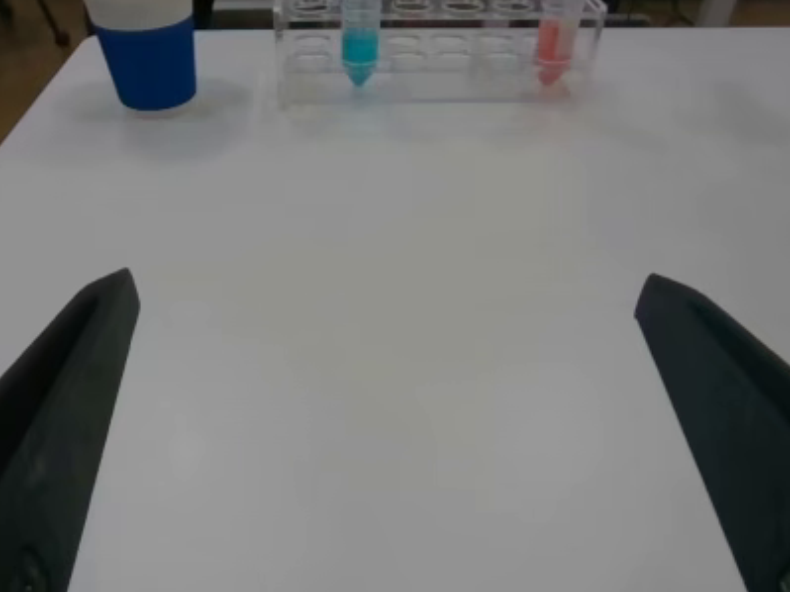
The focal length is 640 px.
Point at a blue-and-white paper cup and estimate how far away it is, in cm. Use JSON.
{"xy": [139, 2], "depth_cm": 41.5}
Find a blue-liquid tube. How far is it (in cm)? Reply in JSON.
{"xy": [363, 32], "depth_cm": 46.2}
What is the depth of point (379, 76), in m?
0.519
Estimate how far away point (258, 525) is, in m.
0.244
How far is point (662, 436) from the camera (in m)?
0.273
